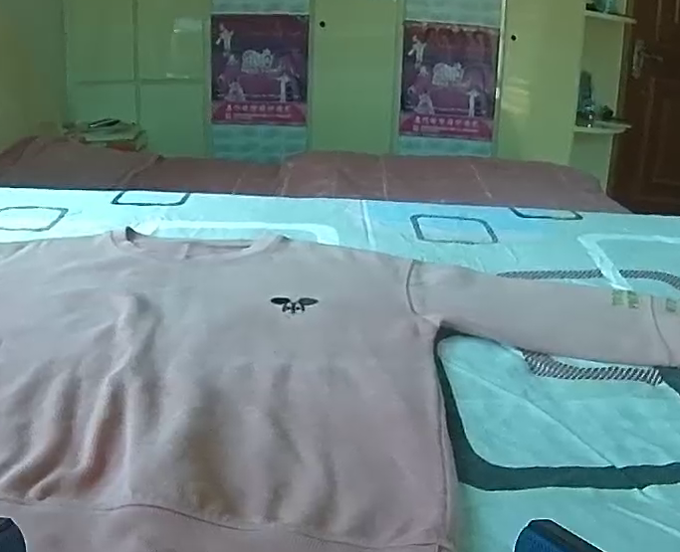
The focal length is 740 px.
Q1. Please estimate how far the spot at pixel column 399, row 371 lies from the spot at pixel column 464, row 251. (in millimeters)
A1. About 324 mm

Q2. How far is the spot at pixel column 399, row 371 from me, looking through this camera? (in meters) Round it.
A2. About 0.58 m

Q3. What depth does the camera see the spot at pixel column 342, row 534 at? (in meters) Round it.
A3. About 0.39 m

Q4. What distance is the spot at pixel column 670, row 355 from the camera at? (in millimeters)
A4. About 631 mm

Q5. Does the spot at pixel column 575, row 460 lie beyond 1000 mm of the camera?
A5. No

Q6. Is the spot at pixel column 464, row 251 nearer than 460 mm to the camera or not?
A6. No

